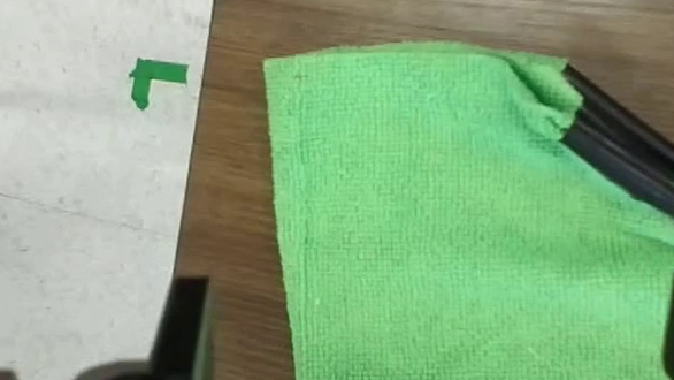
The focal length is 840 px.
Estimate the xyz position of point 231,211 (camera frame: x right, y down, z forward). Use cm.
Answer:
(-4.1, 0.8, 32.3)

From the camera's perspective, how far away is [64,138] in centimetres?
109.2

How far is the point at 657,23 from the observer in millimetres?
287

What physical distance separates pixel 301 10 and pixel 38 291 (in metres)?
0.916

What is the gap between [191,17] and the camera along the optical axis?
1044 millimetres

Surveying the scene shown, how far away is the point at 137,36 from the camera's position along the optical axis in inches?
41.79

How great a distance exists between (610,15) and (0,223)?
998 millimetres

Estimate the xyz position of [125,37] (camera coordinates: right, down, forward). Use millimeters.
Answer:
(-268, -193, 1065)

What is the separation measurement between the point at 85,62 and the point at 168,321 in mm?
1008

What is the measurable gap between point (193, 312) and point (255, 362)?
19.2cm

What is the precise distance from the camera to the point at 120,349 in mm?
1099

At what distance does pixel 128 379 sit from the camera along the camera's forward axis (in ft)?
0.371

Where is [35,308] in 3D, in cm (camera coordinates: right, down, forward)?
(-40.8, 15.9, 111.9)

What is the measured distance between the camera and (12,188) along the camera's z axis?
43.81 inches

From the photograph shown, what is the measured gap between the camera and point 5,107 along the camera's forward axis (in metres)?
1.107

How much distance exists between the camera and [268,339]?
1.052 feet

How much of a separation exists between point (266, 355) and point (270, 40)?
0.119 m
